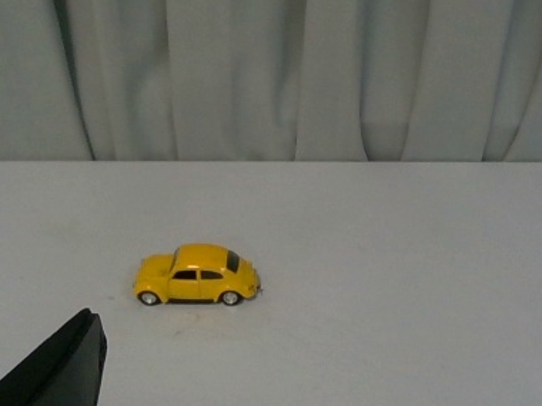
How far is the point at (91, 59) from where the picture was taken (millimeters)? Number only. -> 599
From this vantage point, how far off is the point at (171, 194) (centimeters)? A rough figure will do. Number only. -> 64
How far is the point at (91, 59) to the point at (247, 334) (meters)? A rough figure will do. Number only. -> 0.34
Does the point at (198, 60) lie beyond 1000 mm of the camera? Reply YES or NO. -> NO
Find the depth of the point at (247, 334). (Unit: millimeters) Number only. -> 449
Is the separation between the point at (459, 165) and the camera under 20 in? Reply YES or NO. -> NO
